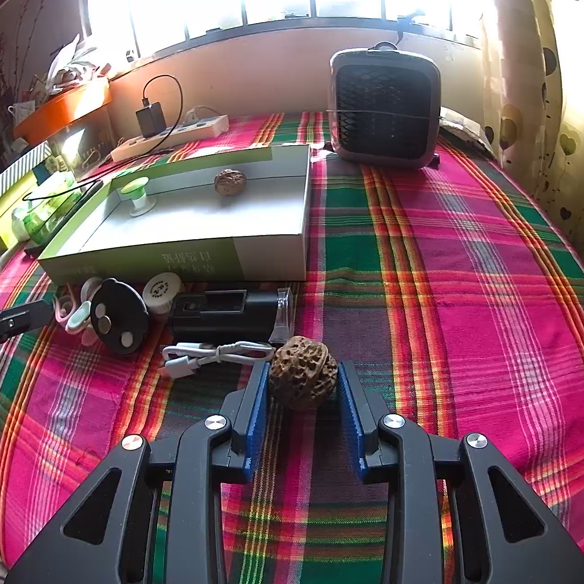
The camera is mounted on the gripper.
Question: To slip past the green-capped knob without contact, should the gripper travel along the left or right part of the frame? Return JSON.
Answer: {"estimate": "right"}

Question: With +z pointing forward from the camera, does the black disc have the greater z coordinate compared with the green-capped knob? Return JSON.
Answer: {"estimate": "no"}

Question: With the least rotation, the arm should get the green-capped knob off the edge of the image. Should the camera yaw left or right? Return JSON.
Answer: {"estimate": "right"}

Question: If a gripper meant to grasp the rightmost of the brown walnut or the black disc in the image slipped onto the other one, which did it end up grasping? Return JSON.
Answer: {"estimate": "the black disc"}

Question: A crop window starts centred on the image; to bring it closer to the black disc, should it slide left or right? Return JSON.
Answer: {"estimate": "left"}

